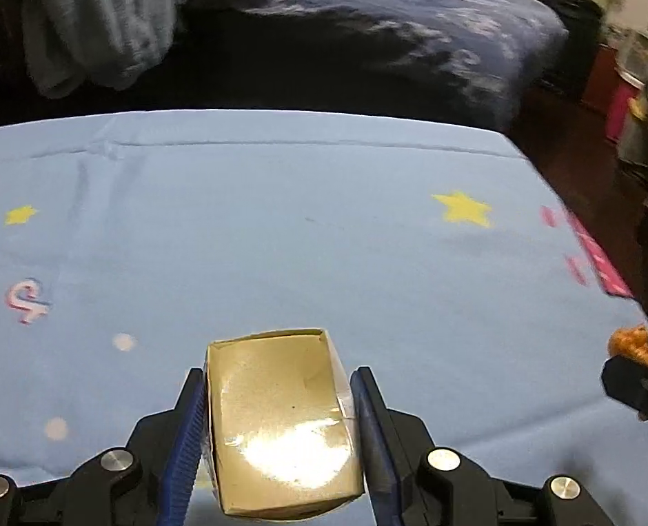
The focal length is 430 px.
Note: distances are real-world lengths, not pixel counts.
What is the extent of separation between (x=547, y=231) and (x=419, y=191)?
0.114 m

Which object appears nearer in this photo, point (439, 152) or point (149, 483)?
point (149, 483)

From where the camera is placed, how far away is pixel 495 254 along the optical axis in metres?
0.279

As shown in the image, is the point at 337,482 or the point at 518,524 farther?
the point at 337,482

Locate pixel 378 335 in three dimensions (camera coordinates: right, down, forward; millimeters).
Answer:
(28, 37, 215)

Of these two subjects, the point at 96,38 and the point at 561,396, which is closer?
the point at 561,396

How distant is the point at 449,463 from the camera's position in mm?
75

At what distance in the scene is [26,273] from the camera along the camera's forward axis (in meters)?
0.204

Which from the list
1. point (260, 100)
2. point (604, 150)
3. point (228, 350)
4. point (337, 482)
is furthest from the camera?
point (604, 150)

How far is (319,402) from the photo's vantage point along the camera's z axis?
0.105m

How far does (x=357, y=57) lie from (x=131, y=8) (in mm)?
376

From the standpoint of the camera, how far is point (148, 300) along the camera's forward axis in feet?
0.681

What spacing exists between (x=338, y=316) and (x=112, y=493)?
0.544 ft

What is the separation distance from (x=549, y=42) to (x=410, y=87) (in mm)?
694

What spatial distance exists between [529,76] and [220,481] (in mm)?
988

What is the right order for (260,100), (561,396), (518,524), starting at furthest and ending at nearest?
(260,100) → (561,396) → (518,524)

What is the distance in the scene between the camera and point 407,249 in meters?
0.267

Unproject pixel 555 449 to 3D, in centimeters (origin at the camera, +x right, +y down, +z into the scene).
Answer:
(12.2, 9.4, 17.8)

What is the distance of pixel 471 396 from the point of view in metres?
0.196

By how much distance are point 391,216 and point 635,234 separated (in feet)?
5.213

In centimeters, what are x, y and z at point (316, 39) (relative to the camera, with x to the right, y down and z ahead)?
(-0.4, -38.0, 64.9)

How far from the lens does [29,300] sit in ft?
0.628

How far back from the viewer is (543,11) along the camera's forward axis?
1.193 m
